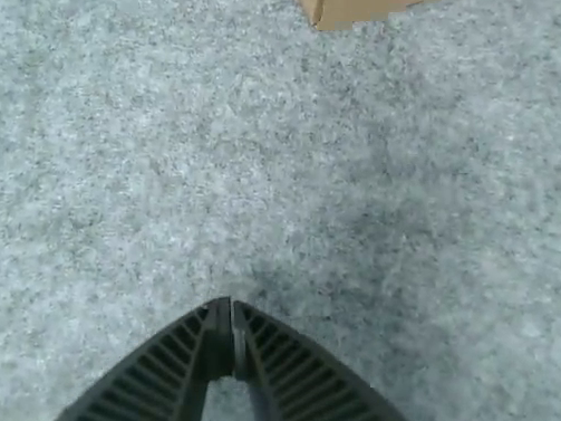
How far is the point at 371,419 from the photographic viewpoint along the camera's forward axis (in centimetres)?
8.6

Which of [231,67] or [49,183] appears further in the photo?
[231,67]

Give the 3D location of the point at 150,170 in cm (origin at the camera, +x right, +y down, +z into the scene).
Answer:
(-4.5, -1.4, 17.4)

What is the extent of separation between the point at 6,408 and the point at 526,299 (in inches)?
6.55

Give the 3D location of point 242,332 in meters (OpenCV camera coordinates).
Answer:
(-0.009, 0.028, 0.116)

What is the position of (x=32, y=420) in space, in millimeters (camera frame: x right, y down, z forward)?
(-72, 61, 143)

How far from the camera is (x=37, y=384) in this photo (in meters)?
0.147

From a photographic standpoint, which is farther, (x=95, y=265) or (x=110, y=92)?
(x=110, y=92)

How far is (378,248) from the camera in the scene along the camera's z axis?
0.171m

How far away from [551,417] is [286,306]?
0.088 metres

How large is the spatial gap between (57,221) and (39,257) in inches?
0.51

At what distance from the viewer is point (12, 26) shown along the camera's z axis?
189 mm

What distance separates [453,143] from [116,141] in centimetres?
12.1

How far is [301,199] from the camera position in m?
0.175

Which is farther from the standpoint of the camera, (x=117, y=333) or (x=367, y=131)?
(x=367, y=131)

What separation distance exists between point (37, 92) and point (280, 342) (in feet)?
0.435

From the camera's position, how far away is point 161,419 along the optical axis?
3.39 inches

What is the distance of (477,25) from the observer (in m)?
0.207

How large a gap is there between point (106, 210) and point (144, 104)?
4.2 cm

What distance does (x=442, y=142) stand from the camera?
187 mm

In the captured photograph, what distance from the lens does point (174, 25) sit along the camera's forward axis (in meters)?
0.195
